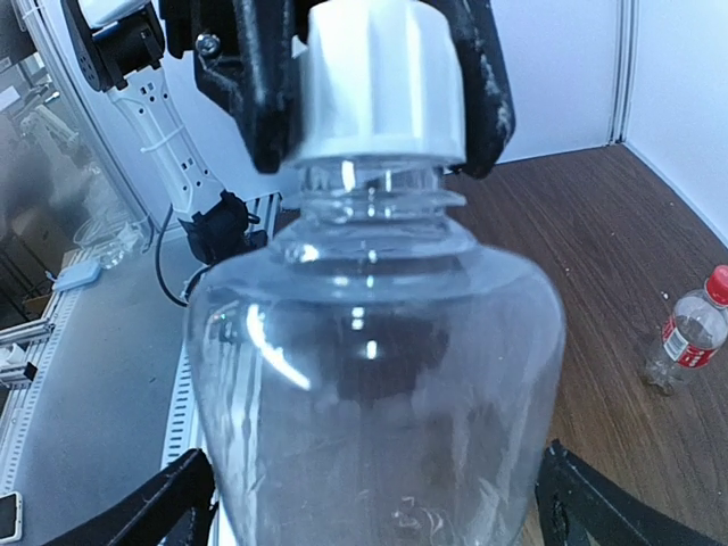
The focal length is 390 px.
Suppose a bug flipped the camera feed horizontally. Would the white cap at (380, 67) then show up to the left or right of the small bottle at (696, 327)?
right

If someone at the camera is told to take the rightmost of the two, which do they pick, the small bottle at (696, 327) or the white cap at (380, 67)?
the small bottle

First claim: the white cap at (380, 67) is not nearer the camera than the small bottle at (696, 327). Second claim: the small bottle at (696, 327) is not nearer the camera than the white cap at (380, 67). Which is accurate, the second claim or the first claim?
the second claim

